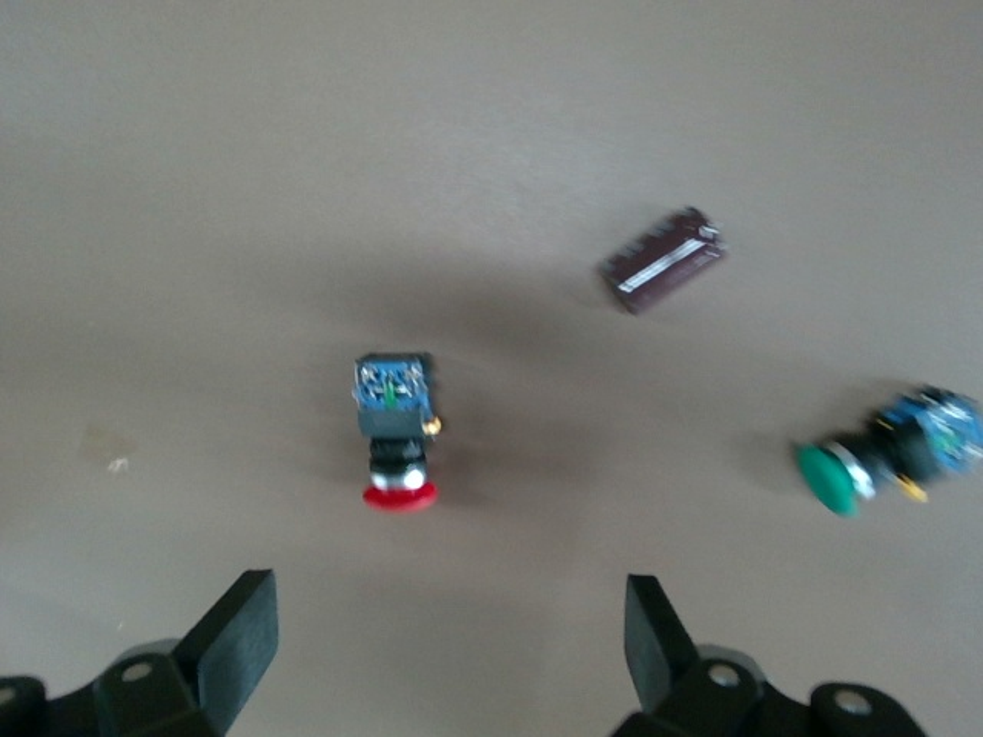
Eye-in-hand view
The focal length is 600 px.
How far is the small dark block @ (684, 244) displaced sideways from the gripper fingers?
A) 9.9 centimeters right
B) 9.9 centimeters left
A) 9.9 centimeters right
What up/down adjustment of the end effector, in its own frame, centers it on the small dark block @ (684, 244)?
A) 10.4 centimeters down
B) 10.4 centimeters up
B) 10.4 centimeters up
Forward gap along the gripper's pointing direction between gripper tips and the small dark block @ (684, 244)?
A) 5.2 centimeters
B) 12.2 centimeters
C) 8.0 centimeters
B) 12.2 centimeters
